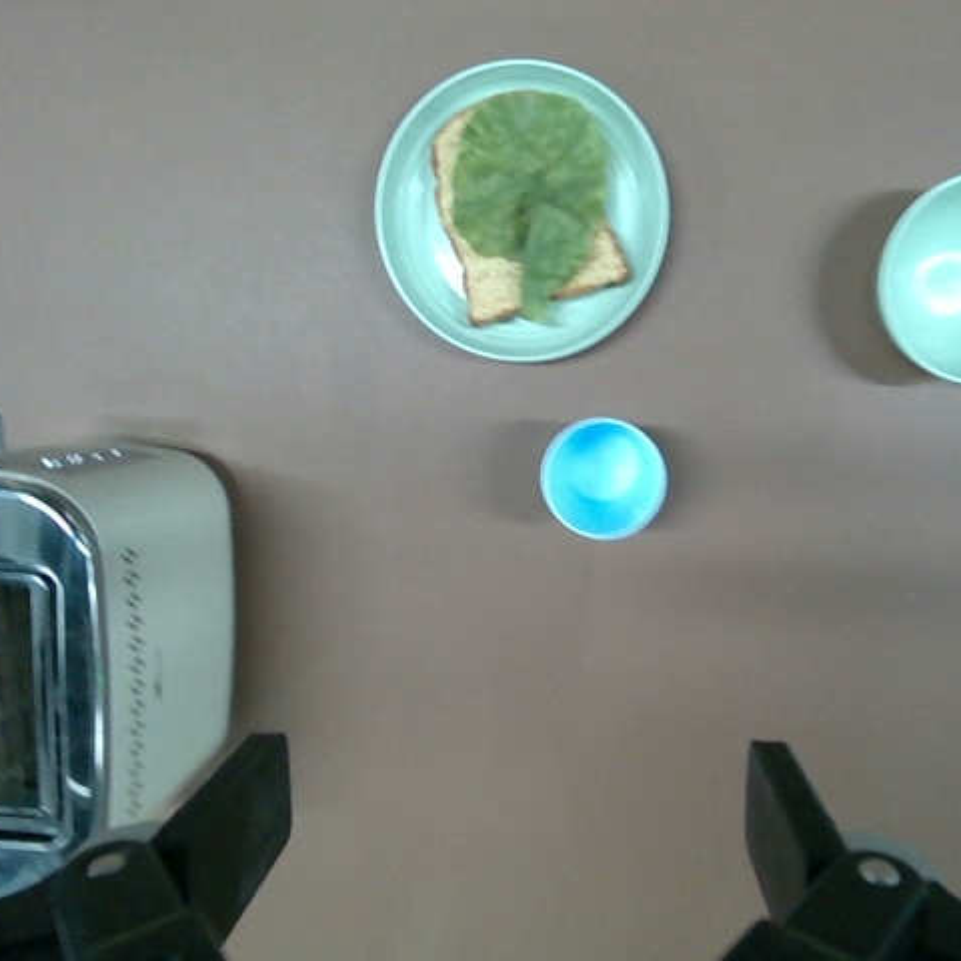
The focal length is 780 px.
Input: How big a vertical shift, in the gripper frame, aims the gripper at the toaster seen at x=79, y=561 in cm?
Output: 0.1 cm up
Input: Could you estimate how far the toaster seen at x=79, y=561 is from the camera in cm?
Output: 41.5 cm
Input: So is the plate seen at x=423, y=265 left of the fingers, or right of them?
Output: left
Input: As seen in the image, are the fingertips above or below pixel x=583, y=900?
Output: above
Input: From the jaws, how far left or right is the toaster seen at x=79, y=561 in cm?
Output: 25.4 cm left
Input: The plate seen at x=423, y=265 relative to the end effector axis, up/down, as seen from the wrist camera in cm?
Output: 18.5 cm up
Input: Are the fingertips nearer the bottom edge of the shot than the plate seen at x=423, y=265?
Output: yes
